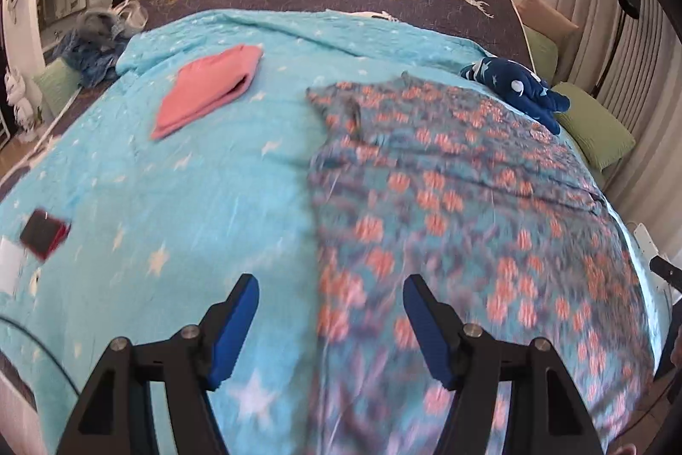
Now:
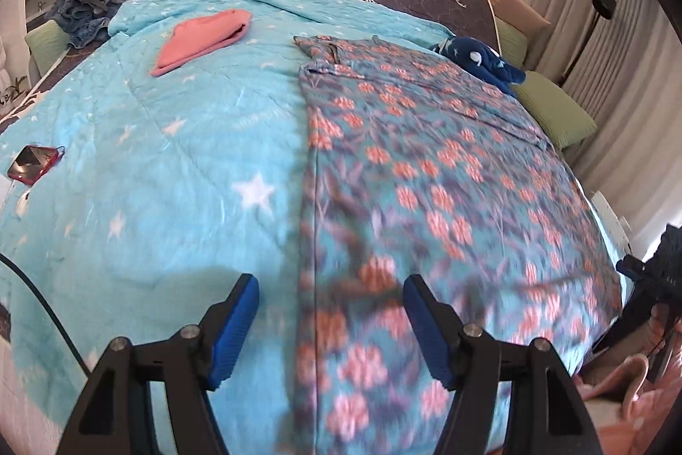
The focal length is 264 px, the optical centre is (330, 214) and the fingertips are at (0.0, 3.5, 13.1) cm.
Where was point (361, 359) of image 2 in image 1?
out of view
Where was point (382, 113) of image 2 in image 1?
[420, 237]
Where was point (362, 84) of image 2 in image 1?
[393, 177]
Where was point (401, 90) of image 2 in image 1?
[444, 178]
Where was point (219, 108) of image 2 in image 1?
[208, 236]
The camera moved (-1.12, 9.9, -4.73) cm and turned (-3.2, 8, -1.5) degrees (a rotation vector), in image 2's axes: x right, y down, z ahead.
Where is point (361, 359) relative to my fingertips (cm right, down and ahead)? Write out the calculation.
In image 1: out of view, so can't triangulate
Depth by eye ~ 10.5 cm
Right of the camera ~ 1.4 cm
Down from the camera ~ 6.5 cm
Offset = (right, down, depth) - fingertips = (1.4, 6.5, 10.5) - (0.0, 3.5, 13.1) = (1.4, 3.0, -2.6) cm
Between the fingers? no
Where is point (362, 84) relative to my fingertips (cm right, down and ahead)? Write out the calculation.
In image 1: (393, 177)
Lens distortion: too large to triangulate
Depth by eye ~ 25.5 cm
Right of the camera ~ 3.4 cm
Down from the camera ~ -13.9 cm
Offset = (right, down, depth) - fingertips = (3.4, -13.9, 25.5) - (0.0, 3.5, 13.1) = (3.4, -17.4, 12.4) cm
Between the fingers? no
